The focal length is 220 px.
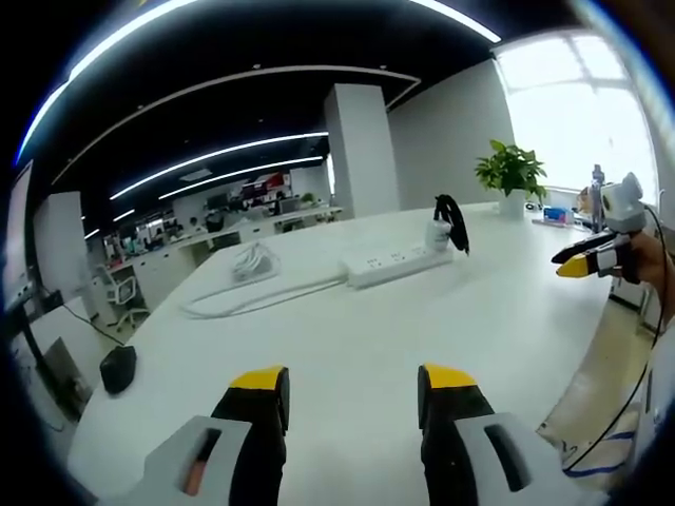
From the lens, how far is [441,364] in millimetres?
154

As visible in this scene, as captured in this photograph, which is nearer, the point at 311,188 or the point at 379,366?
the point at 379,366

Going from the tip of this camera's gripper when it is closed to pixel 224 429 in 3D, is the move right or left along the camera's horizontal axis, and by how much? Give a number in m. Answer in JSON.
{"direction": "left", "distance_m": 0.037}

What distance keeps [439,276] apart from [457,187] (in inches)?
111.45

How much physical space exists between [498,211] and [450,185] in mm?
2138

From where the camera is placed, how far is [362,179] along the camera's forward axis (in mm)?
2735

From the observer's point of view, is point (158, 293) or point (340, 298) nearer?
point (340, 298)

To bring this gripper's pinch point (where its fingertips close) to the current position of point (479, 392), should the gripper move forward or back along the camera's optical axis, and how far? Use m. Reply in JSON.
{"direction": "back", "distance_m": 0.058}

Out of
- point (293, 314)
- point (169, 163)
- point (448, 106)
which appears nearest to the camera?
point (293, 314)

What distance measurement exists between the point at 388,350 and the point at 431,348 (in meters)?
0.038

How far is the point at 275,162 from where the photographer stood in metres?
4.832

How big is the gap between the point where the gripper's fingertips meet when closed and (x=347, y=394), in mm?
47

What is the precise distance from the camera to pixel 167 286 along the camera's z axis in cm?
166.1

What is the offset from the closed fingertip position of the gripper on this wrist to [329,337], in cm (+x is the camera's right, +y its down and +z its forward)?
(-1.4, 2.1, 7.9)

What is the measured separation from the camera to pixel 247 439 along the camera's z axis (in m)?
0.048

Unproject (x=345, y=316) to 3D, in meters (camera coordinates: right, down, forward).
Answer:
(-0.002, 0.057, 0.233)

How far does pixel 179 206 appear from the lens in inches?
160.33

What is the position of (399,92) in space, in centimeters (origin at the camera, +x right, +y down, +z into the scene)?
(81.9, -268.2, 266.4)

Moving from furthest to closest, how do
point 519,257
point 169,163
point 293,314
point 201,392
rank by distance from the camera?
point 169,163, point 519,257, point 293,314, point 201,392

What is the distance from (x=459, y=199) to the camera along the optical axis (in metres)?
2.605

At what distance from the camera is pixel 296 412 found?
0.418 feet

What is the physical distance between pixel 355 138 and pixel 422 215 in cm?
216.3

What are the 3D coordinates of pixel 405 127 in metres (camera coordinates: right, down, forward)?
(0.994, -2.311, 3.178)

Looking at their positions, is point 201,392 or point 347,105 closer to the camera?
point 201,392

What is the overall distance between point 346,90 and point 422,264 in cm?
305.1

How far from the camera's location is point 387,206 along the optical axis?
292.4cm

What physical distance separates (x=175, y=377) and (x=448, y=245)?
17.00 inches
